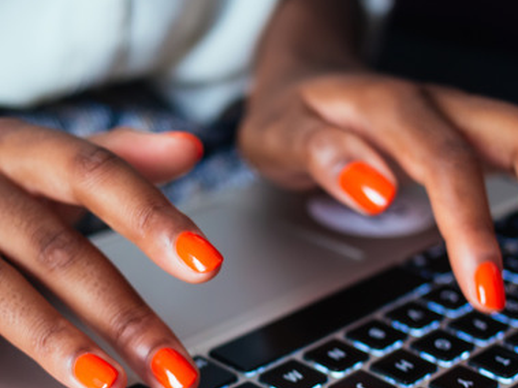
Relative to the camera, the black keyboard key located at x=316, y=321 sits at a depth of 62.8 centimetres.
